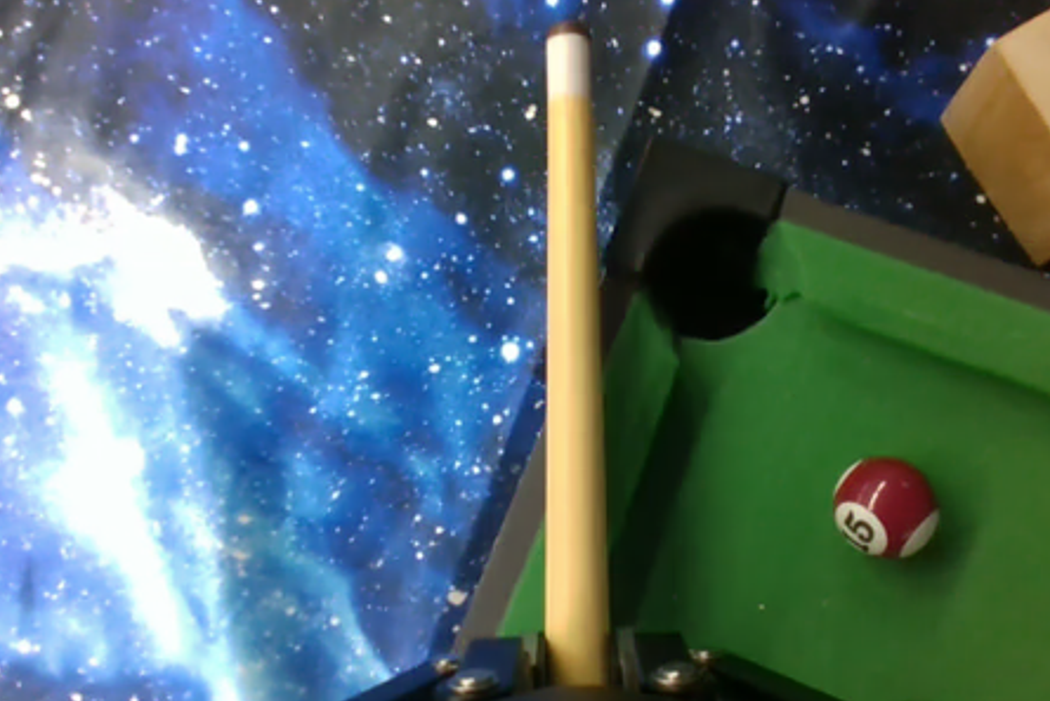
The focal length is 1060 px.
Left/right direction to push the pool ball at 883,494 to the cue at 574,357: left.
Toward the pool ball at 883,494, the cue at 574,357 must move in the image in this vertical direction: down.
